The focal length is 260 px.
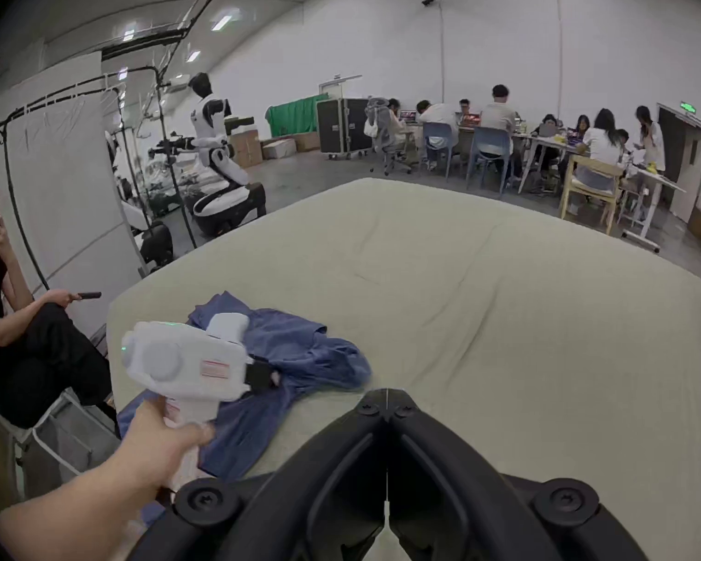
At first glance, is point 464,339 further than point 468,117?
No

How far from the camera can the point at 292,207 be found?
46.20 inches

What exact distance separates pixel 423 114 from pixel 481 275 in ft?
10.510

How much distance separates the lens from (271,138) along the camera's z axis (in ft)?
26.647

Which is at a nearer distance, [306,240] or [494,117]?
[306,240]

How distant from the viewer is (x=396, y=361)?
16.72 inches

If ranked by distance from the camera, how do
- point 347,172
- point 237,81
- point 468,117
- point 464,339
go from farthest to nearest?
1. point 237,81
2. point 347,172
3. point 468,117
4. point 464,339

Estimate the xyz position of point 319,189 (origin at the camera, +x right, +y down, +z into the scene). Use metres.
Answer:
(-0.427, -1.211, 3.363)

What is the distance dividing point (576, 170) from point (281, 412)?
2.952 meters

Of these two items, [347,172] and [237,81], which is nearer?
[347,172]

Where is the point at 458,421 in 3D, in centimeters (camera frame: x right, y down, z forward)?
(15.0, 20.3, 31.7)

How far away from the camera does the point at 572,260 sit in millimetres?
599

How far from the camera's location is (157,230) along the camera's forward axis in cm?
180.1

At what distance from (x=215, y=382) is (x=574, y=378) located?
1.726 ft

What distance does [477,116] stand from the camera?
3.061 m

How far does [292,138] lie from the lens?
711.4 centimetres

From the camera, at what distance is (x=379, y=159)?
16.025 feet

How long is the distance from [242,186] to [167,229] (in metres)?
0.847

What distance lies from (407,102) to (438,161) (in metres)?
3.151

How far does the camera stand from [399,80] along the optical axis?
5210 mm

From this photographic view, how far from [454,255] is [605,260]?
21.73 inches

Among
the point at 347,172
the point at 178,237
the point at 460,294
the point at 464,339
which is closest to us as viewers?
the point at 464,339

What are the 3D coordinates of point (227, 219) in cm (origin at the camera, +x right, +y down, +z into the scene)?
(-113.2, -55.5, 221.7)
